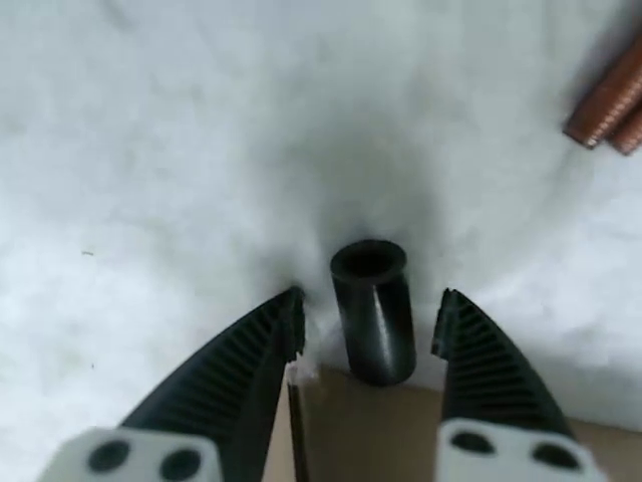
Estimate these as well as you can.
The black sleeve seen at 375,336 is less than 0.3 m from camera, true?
Yes.
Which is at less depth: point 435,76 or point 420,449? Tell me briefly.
Point 435,76, it seems.
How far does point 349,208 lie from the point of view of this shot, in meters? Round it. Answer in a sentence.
I'd say 0.12 m.
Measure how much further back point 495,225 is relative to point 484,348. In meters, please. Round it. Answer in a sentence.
Depth difference is 0.03 m.
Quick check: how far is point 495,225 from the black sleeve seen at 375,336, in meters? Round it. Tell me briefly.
Straight line: 0.05 m.
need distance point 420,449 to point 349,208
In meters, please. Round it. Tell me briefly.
roughly 0.07 m
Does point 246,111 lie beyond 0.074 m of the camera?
Yes.
